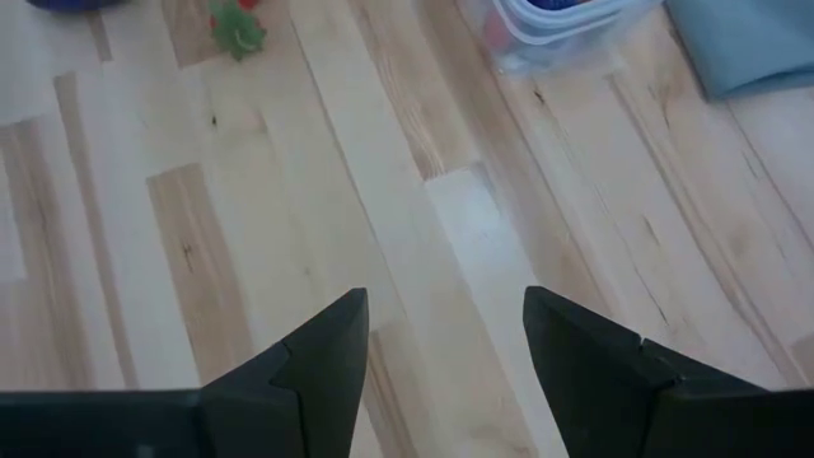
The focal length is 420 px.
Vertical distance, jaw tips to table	15.8 cm
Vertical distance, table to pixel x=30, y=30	0.0 cm
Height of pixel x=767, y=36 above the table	1.7 cm
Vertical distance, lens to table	26.8 cm
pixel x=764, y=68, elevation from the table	2.0 cm
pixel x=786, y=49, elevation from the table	1.9 cm
